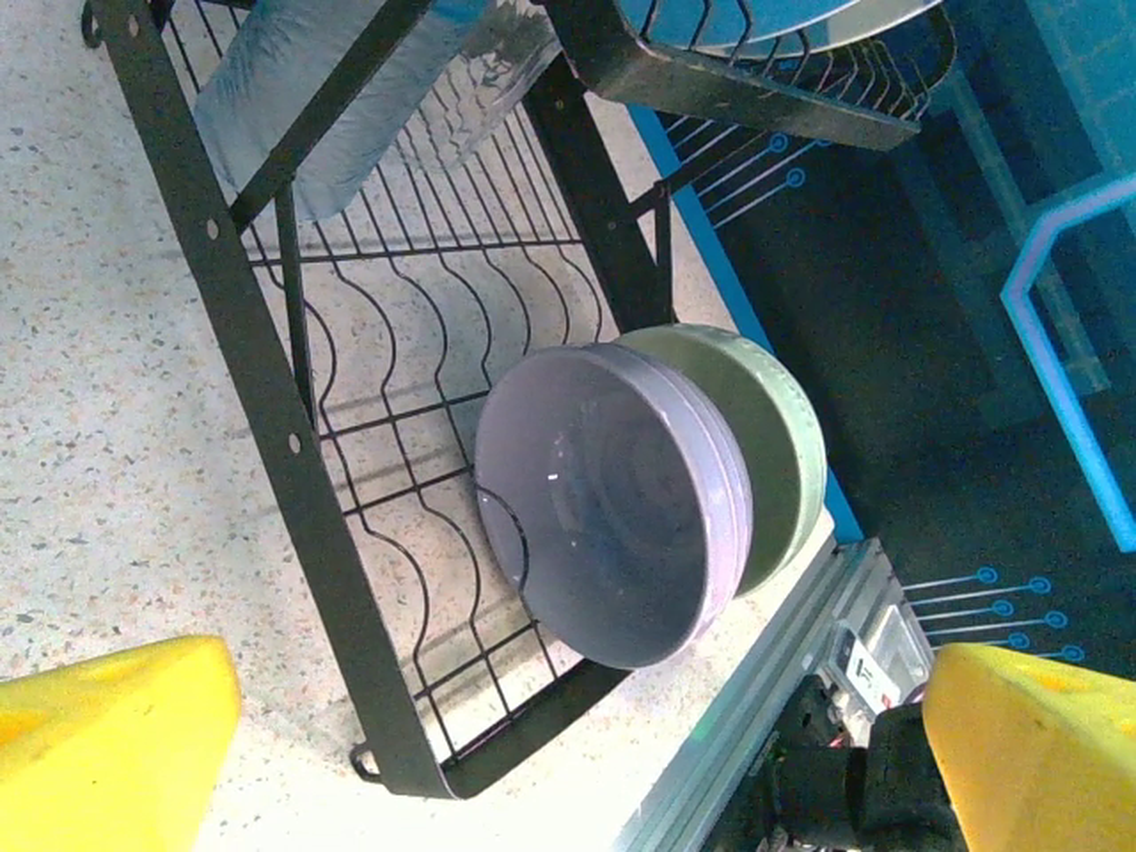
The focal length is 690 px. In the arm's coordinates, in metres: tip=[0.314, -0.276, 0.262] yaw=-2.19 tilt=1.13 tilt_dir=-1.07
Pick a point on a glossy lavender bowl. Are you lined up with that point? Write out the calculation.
Glossy lavender bowl: at (613, 501)
Going straight down, the gripper lands at: (132, 736)
Error right in the picture ≈ 0.184 m
Error up in the picture ≈ 0.123 m
Picture right, in the arm's axes = (cos(yaw), sin(yaw)) = (cos(-2.19), sin(-2.19)) = (-0.580, -0.814)
Picture up, in the arm's axes = (-sin(yaw), cos(yaw)) = (0.814, -0.580)
Move = error right × picture right + error up × picture up = 0.184 × (-0.580, -0.814) + 0.123 × (0.814, -0.580) = (-0.007, -0.221) m
New position = tip + move = (0.314, -0.276) + (-0.007, -0.221) = (0.307, -0.497) m
Distance to move = √((-0.007)² + (-0.221)²) = 0.221 m
Lined up (within 0.02 m)? 0.221 ≥ 0.02, so no
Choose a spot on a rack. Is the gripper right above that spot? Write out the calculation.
Rack: at (368, 327)
Going straight down, the gripper lands at: (132, 736)
Error right in the picture ≈ 0.060 m
Error up in the picture ≈ 0.212 m
Picture right, in the arm's axes = (cos(yaw), sin(yaw)) = (cos(-2.19), sin(-2.19)) = (-0.580, -0.814)
Picture up, in the arm's axes = (-sin(yaw), cos(yaw)) = (0.814, -0.580)
Move = error right × picture right + error up × picture up = 0.060 × (-0.580, -0.814) + 0.212 × (0.814, -0.580) = (0.138, -0.172) m
New position = tip + move = (0.314, -0.276) + (0.138, -0.172) = (0.452, -0.448) m
Distance to move = √(0.138² + (-0.172)²) = 0.221 m
Lined up (within 0.02 m)? 0.221 ≥ 0.02, so no
